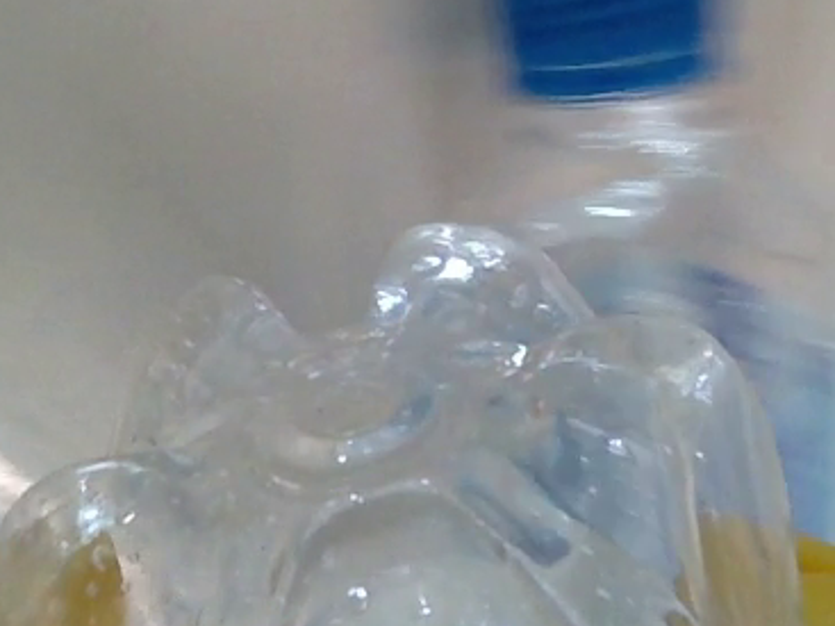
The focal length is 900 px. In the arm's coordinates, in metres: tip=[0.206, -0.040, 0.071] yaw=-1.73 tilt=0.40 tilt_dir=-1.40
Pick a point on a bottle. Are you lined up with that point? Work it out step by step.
Bottle: at (629, 174)
Where the gripper would land: (255, 335)
Offset right in the picture ≈ 0.076 m
Offset up in the picture ≈ 0.019 m
Picture right, in the arm's axes = (cos(yaw), sin(yaw)) = (cos(-1.73), sin(-1.73)) = (-0.159, -0.987)
Picture up, in the arm's axes = (-sin(yaw), cos(yaw)) = (0.987, -0.159)
Move = offset right × picture right + offset up × picture up = 0.076 × (-0.159, -0.987) + 0.019 × (0.987, -0.159) = (0.007, -0.078) m
New position = tip + move = (0.206, -0.040) + (0.007, -0.078) = (0.213, -0.118) m
Distance to move = √(0.007² + (-0.078)²) = 0.078 m
Lined up (within 0.02 m)? 0.078 ≥ 0.02, so no
